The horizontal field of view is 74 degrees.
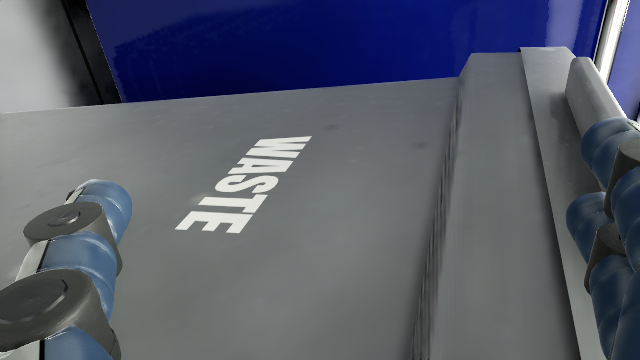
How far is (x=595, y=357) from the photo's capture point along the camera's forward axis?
126 millimetres

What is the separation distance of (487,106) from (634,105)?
35.6 cm

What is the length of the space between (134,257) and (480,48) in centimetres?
48.6

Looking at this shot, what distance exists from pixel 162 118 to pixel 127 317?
0.299 meters

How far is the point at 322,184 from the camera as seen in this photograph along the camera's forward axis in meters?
0.282

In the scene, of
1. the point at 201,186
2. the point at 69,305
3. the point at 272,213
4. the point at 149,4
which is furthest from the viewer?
the point at 149,4

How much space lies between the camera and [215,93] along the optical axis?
71.9 centimetres

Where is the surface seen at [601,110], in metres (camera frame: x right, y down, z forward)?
(0.139, -0.034, 0.210)

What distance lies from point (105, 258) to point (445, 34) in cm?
54.3

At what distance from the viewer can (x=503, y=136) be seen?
0.261 metres

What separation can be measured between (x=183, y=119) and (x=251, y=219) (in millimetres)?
229

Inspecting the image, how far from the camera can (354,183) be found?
27.6cm

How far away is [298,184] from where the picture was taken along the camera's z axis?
0.943ft

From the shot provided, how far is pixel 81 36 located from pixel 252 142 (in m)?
0.736

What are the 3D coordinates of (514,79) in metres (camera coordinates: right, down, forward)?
(0.155, -0.080, 0.340)

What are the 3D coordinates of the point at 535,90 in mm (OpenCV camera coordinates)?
(152, -63, 301)

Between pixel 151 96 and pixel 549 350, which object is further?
pixel 151 96

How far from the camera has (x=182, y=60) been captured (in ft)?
2.314

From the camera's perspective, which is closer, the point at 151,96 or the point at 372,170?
the point at 372,170

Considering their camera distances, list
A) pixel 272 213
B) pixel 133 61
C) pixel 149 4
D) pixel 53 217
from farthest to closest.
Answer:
pixel 133 61, pixel 149 4, pixel 272 213, pixel 53 217

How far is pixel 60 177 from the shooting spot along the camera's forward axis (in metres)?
0.370

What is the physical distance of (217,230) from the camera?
0.257m

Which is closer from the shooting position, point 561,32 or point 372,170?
point 372,170
